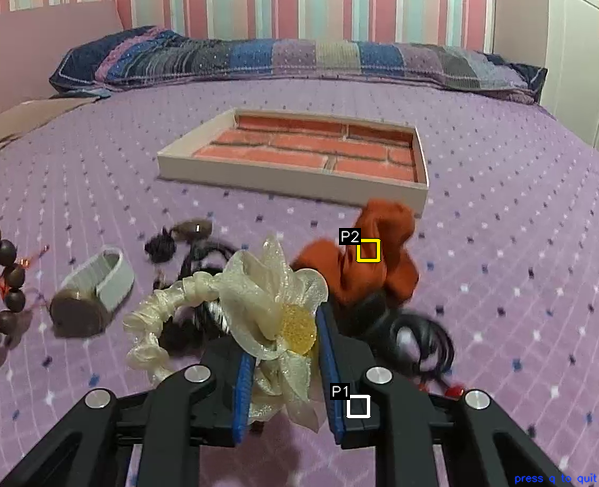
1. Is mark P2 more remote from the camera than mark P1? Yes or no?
Yes.
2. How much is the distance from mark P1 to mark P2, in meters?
Somewhere around 0.114 meters.
